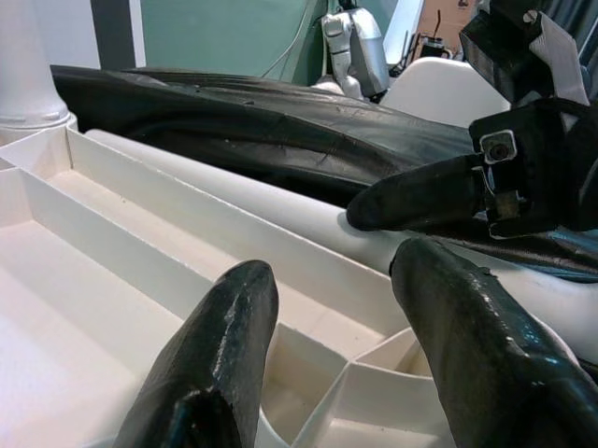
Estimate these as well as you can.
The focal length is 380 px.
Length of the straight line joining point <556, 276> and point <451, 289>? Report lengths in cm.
16.4

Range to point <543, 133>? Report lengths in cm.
15.3

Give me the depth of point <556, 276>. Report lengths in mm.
201

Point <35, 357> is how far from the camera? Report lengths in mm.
163

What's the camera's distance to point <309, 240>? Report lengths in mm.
226

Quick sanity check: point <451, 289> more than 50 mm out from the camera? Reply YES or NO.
YES

